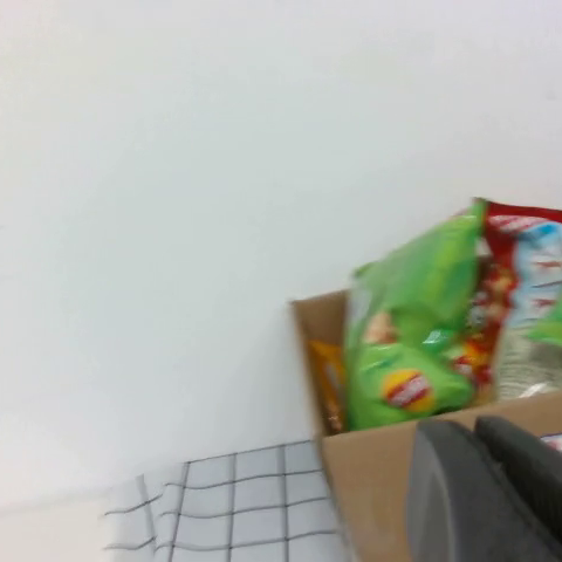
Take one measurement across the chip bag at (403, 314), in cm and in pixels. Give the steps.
Real size ≈ 8.5 cm
Edges: (348, 311), (465, 318)
Apparent size = √((465 - 348)² + (318 - 311)²) = 117 px
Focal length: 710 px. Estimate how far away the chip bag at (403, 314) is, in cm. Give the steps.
Depth = focal length · real size / apparent size = 710 · 8.5 / 117 = 51.6 cm
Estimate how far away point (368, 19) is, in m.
0.550
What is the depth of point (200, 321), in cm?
65.9
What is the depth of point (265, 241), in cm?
62.5
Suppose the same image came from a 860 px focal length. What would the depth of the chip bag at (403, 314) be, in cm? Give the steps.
Depth = focal length · real size / apparent size = 860 · 8.5 / 117 = 62.5 cm
